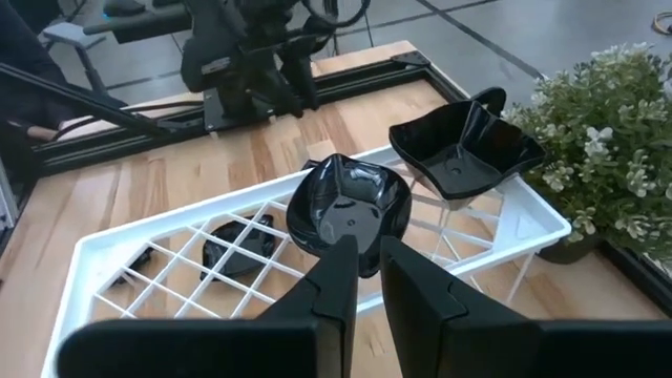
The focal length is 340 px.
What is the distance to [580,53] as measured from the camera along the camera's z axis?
7.467ft

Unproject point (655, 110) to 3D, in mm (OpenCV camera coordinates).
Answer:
(222, -56, 236)

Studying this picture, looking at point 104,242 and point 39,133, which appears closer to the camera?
point 104,242

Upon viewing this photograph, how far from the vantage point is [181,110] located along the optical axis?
2.152 feet

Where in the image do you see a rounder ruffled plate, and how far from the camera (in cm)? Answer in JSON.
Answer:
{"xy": [347, 205], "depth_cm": 23.9}

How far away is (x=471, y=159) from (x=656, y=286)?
0.832ft

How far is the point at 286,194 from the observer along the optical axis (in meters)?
0.29

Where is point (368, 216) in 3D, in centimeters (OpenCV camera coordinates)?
(1.9, 1.8, 23.2)

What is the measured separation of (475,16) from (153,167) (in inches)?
118.72

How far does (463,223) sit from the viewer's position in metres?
0.43

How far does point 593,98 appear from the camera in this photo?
0.851 feet

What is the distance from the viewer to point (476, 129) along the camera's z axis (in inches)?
10.91

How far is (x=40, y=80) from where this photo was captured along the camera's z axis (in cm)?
48.4

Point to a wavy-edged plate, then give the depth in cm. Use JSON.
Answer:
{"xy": [465, 147], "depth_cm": 28.2}

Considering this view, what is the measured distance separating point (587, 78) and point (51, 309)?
597mm

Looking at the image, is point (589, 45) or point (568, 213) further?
point (589, 45)

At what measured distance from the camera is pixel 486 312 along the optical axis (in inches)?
2.37

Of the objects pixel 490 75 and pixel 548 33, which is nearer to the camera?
pixel 490 75

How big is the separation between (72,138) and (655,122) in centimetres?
79.2
